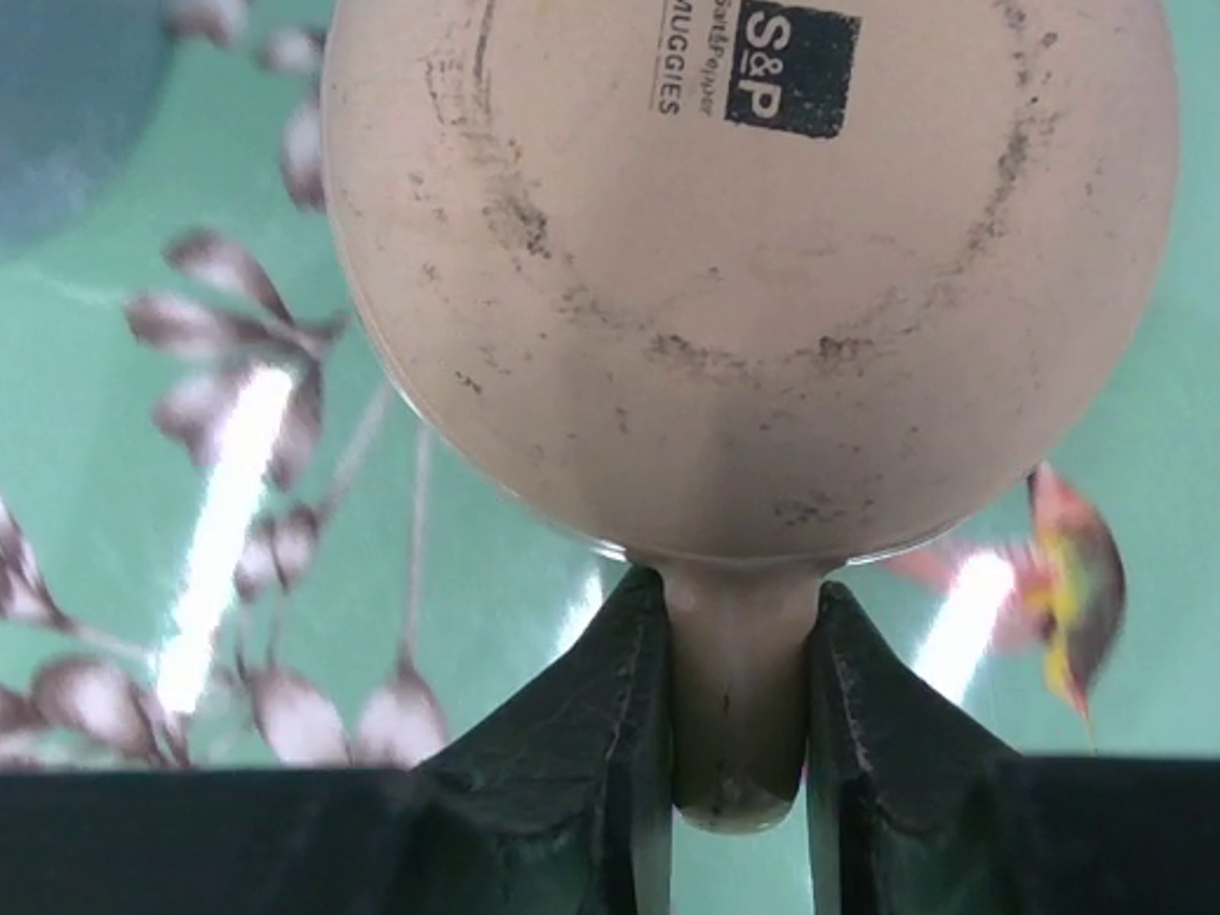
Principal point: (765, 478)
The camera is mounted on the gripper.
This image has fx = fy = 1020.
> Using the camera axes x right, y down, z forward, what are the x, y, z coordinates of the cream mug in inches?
[0.0, -1.1, 3.4]
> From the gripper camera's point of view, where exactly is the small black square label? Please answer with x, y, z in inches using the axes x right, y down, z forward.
[0.1, -1.4, 3.3]
